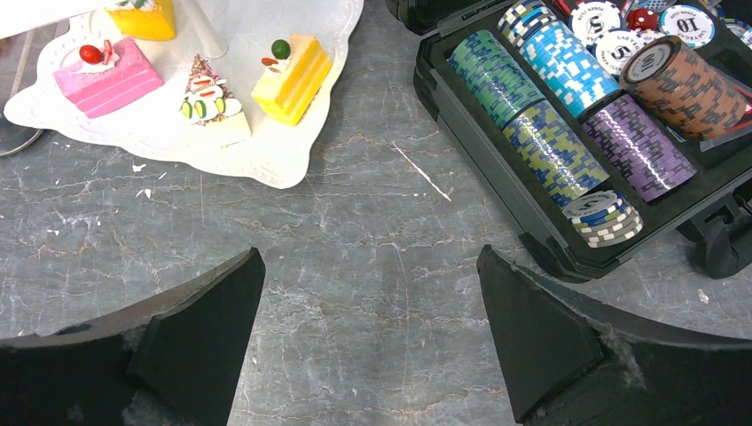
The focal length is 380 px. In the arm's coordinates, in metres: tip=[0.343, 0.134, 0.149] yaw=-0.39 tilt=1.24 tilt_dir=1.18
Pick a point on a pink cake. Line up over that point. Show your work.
Pink cake: at (100, 86)
Where the gripper would land: (369, 302)
Error right in the image: about -0.211 m
Error up in the image: about 0.161 m
Image right, in the arm's axes = (cos(yaw), sin(yaw)) = (cos(-0.39), sin(-0.39)) = (0.925, -0.380)
Image up, in the arm's axes = (-sin(yaw), cos(yaw)) = (0.380, 0.925)
Move = error right * image right + error up * image up = -0.211 * (0.925, -0.380) + 0.161 * (0.380, 0.925) = (-0.134, 0.229) m
Goal = tip + move = (0.343, 0.134) + (-0.134, 0.229) = (0.209, 0.363) m
Distance to move = sqrt((-0.134)^2 + 0.229^2) = 0.265 m
Lined up before moving (within 0.02 m)? 0.265 >= 0.02, so no
